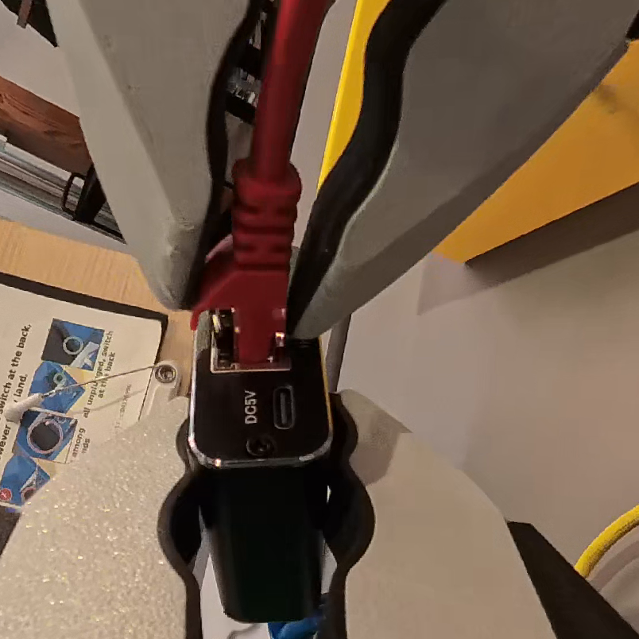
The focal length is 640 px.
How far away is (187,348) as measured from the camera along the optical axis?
1.291ft

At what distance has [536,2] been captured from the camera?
0.08 m

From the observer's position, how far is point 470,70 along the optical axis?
0.271ft

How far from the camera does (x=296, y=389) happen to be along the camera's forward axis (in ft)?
0.33

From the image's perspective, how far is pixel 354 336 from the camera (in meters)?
0.49

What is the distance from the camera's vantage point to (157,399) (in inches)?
13.95

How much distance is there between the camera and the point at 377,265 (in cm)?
9.5

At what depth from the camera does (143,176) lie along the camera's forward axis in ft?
0.28
